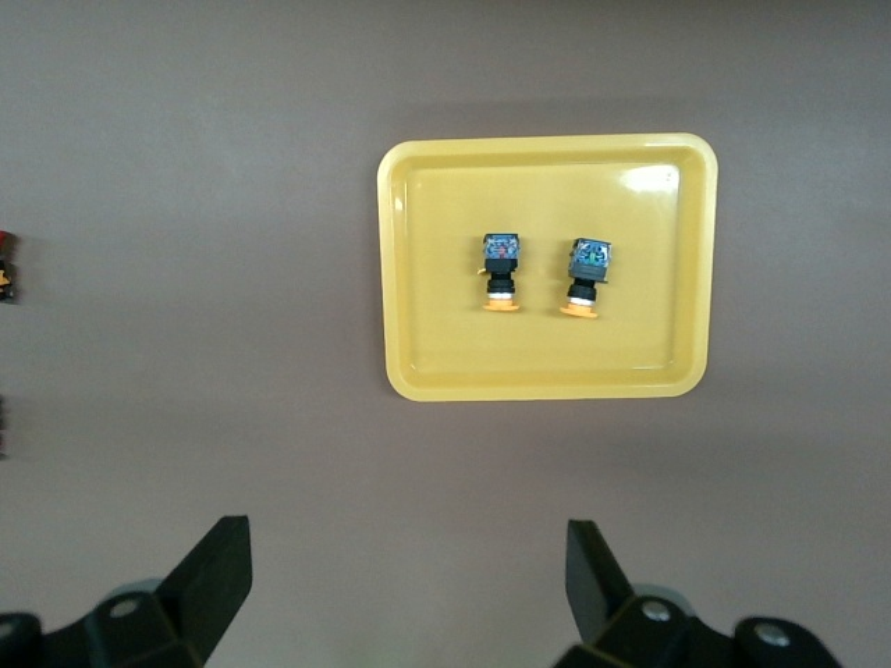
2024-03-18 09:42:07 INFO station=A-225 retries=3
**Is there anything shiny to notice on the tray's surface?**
Yes, there is a bright white glare near the tray's upper right corner.

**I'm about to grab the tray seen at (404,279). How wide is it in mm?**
Width-wise, the tray seen at (404,279) comes in at 331 millimeters.

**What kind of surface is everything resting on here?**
Everything is resting on a plain, smooth-looking grey surface.

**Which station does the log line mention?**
The log line mentions station A-225.

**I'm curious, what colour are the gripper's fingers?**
The gripper's fingers are black.

